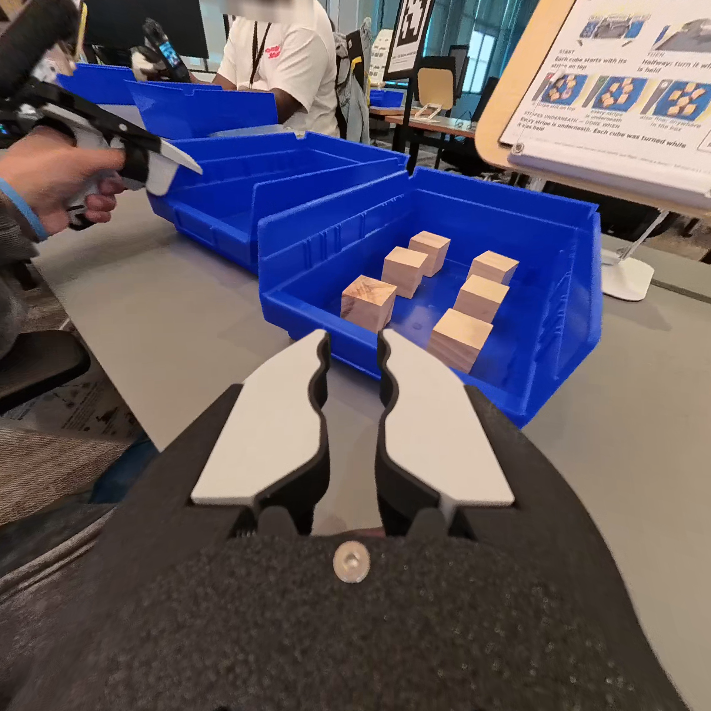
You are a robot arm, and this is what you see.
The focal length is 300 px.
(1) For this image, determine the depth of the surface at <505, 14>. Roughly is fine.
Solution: 471 cm
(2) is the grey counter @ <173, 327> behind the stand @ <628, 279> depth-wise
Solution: no
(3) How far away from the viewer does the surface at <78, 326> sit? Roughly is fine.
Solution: 26 cm
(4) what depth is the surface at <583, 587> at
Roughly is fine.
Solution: 5 cm
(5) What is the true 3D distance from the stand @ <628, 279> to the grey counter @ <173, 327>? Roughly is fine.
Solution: 58 cm
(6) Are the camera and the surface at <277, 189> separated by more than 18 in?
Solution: no
